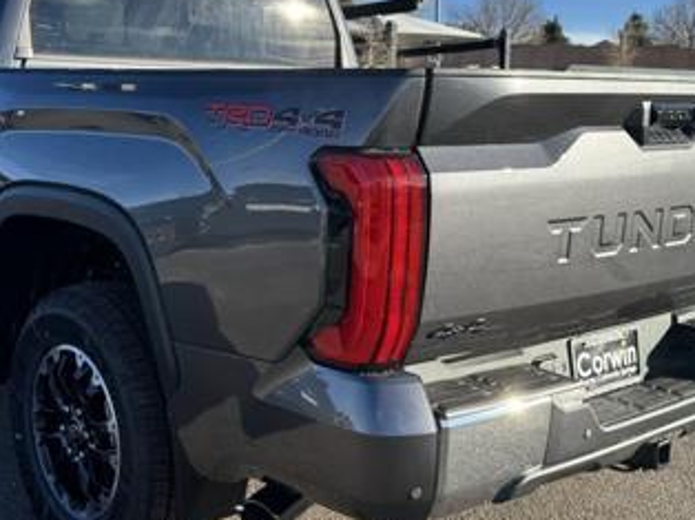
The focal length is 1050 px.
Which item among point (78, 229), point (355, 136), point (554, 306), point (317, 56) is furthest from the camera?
point (317, 56)

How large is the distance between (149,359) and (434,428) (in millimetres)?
957

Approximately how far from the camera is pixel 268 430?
8.22ft

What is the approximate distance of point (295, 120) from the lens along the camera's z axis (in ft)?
7.88

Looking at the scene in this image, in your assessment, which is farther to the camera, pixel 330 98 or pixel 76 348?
pixel 76 348

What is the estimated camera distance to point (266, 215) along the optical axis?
7.98 feet

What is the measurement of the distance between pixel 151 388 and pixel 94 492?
532 millimetres

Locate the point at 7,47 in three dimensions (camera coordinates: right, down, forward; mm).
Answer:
(-1198, -750, 3631)

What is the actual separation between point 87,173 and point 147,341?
517 millimetres

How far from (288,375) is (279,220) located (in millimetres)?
363

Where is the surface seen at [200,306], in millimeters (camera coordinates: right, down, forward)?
(-372, 117, 2631)

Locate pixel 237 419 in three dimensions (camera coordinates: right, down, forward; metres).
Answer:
(-0.27, 0.39, 2.57)

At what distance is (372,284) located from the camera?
2.28m

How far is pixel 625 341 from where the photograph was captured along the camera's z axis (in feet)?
10.3

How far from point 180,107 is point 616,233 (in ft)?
3.88

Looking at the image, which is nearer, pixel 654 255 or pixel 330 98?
pixel 330 98

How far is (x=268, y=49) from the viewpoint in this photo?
181 inches

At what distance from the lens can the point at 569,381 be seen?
2.81 m

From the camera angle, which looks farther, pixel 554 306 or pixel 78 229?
pixel 78 229

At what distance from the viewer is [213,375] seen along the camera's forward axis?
2619mm

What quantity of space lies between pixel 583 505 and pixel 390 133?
2.10m

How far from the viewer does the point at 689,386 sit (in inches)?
127

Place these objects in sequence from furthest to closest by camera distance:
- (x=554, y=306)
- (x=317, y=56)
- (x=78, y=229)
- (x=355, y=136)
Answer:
(x=317, y=56) > (x=78, y=229) > (x=554, y=306) > (x=355, y=136)
